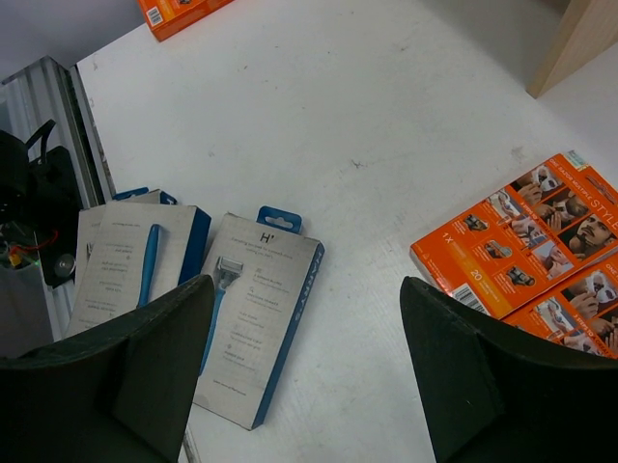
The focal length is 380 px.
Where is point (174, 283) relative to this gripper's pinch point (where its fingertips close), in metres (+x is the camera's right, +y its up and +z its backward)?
(-0.123, -0.032, -0.212)

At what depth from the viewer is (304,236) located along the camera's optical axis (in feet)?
1.389

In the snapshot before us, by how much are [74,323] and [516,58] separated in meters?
0.562

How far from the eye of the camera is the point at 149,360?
0.091 metres

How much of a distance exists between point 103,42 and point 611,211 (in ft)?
2.451

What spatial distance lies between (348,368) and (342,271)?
0.320 feet

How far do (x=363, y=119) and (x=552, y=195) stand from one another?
0.217 m

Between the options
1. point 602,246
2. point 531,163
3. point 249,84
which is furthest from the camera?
point 249,84

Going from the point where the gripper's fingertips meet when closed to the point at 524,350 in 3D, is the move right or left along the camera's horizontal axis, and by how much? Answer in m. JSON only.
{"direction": "right", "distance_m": 0.045}

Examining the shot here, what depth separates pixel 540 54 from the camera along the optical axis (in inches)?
17.06

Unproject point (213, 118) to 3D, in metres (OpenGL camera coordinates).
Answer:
(-0.123, 0.149, -0.503)

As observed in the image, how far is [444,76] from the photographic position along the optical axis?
17.72 inches

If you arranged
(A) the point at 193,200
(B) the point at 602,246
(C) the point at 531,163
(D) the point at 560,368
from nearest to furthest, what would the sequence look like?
(D) the point at 560,368, (B) the point at 602,246, (C) the point at 531,163, (A) the point at 193,200

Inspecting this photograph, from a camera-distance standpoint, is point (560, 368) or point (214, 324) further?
point (214, 324)

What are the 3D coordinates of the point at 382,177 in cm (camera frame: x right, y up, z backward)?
(8.5, 5.9, -42.6)

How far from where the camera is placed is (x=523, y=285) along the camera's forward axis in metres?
0.339

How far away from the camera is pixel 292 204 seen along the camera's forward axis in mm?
439

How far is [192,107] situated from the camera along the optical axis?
516 mm

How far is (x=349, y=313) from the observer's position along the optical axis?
0.387 meters

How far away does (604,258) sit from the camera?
0.336 meters

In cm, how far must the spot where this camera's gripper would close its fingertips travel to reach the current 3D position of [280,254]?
23.7

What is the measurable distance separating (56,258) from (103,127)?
0.196 metres

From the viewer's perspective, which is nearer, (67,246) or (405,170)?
(405,170)

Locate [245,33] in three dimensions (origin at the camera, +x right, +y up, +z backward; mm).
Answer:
(-87, 281, -539)

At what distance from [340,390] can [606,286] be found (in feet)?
0.831

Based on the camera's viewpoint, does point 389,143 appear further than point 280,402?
Yes

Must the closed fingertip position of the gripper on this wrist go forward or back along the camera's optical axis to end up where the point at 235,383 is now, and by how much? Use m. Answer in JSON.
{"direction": "forward", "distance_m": 0.206}
